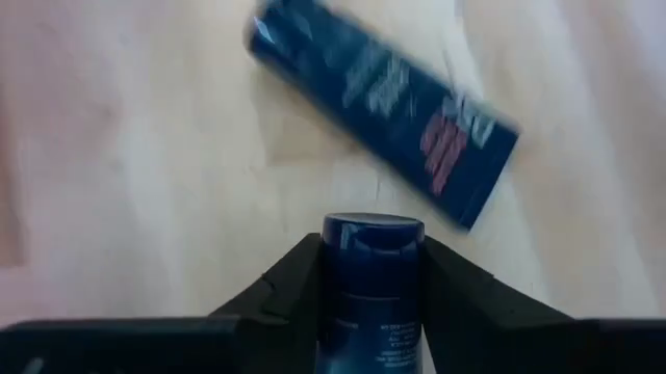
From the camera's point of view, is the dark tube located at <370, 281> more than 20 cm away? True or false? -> False.
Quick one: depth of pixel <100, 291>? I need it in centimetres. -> 11.6 cm.
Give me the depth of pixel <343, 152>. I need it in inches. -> 5.0 in.
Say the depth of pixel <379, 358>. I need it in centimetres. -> 8.7 cm.
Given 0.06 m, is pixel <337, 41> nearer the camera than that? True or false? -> False.
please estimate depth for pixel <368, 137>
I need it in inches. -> 4.5 in.
